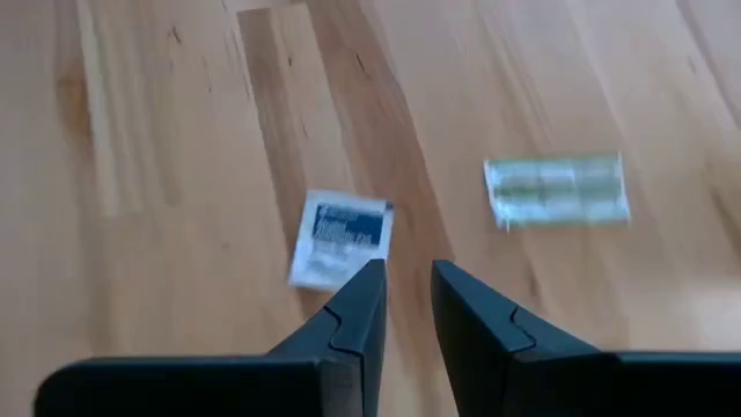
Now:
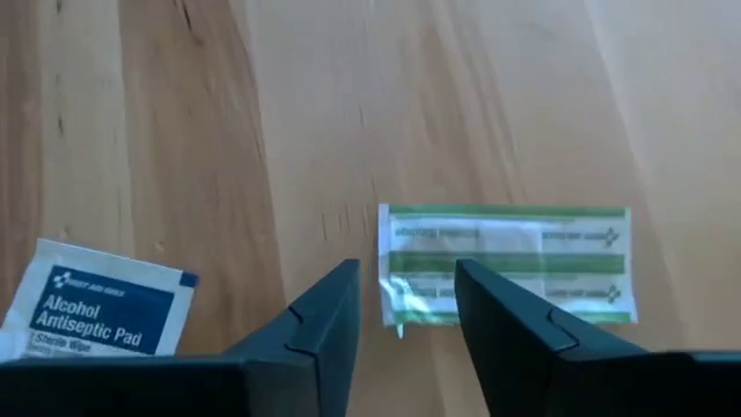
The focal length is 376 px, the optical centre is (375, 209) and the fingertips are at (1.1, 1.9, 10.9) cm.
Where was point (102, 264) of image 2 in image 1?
[342, 200]
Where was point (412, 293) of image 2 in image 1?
[509, 208]
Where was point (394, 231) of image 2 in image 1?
[494, 175]
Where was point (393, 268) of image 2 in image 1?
[496, 194]
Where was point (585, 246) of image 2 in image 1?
[598, 173]
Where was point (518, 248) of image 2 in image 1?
[561, 180]
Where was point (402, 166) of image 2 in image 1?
[492, 137]
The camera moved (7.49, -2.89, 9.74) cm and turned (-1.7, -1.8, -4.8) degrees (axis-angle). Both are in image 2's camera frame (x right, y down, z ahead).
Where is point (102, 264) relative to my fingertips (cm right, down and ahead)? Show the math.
Same point in image 1: (342, 200)
Lens distortion: small
With the camera's turn undone = (342, 200) rotated by (1.7, 1.8, 4.8) degrees = (355, 187)
Parallax in x = 355 - 102 = 253 px
Pixels from centre = 355 - 375 = -20 px
Depth = (focal length * move right - pixels from centre * move ahead) / parallax = (376 * 7.49 - (-20) * 9.74) / 253 = (2816.24 - (-194.8)) / 253 = 3011.04 / 253 = 11.9 cm
Right of the camera ~ -8.8 cm
Down from the camera ~ 1.8 cm
From the fingertips = (right, down, depth) - fingertips = (-8.8, 1.8, 11.9) - (1.1, 1.9, 10.9) = (-9.9, -0.1, 1.0) cm
Between the fingers? no
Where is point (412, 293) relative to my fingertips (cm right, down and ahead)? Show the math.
Same point in image 1: (509, 208)
Lens distortion: small
With the camera's turn undone = (509, 208) rotated by (1.7, 1.8, 4.8) degrees = (523, 209)
Parallax in x = 523 - 412 = 111 px
Pixels from centre = 523 - 375 = 148 px
Depth = (focal length * move right - pixels from centre * move ahead) / parallax = (376 * 7.49 - 148 * 9.74) / 111 = (2816.24 - 1441.52) / 111 = 1374.72 / 111 = 12.4 cm
Right of the camera = (x - centre x) * depth / focal length = (412 - 375) * 12.4 / 376 = 1.2 cm
Down from the camera = (y - centre y) * depth / focal length = (293 - 209) * 12.4 / 376 = 2.8 cm
From the fingertips = (right, down, depth) - fingertips = (1.2, 2.8, 12.4) - (1.1, 1.9, 10.9) = (0.1, 0.9, 1.5) cm
Between the fingers? maybe
